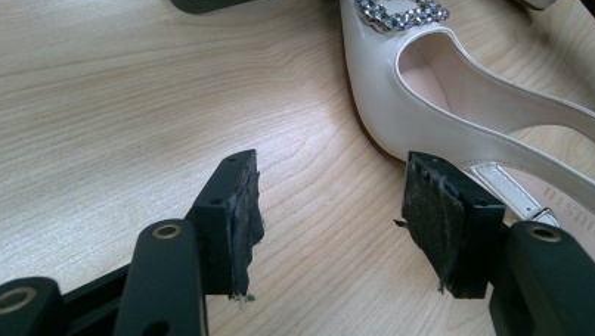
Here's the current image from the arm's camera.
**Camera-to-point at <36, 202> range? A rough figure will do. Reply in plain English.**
Its depth is about 13 cm.

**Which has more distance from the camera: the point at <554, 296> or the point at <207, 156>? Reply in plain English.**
It's the point at <207, 156>.

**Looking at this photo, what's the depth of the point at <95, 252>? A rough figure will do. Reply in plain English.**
Somewhere near 13 cm.

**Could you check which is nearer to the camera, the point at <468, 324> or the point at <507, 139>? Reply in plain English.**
The nearer one is the point at <507, 139>.

